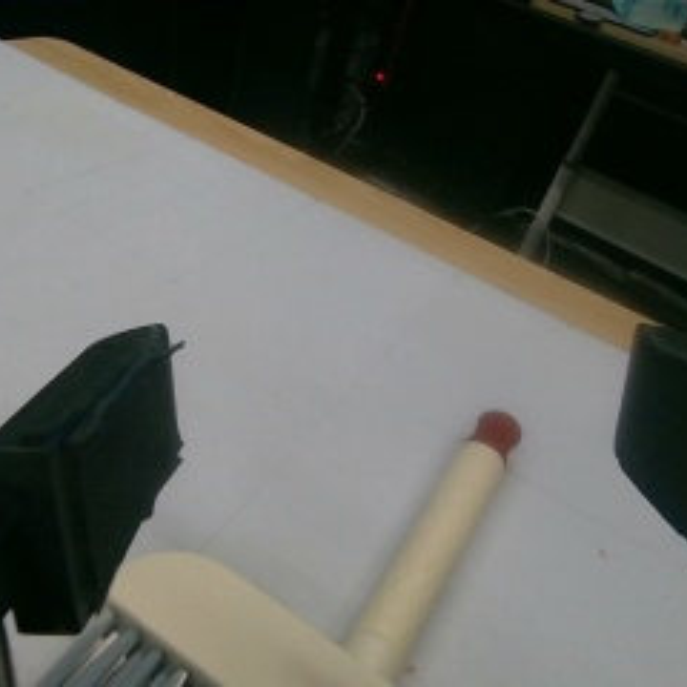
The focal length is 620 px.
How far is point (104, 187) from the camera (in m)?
0.402
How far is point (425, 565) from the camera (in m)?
0.228
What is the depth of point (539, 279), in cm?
47.7
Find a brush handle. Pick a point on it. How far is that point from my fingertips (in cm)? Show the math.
Where the fingertips would meet: at (397, 379), depth ≈ 11.2 cm
Brush handle: at (382, 639), depth ≈ 20.2 cm
Ahead = object depth − fingertip depth = 20.2 − 11.2 = 9.0 cm
Right of the fingertips ≈ 0.2 cm
Down from the fingertips ≈ 9.0 cm
Distance = √(ahead² + right² + down²) = √(9.0² + 0.2² + 9.0²) = 12.7 cm
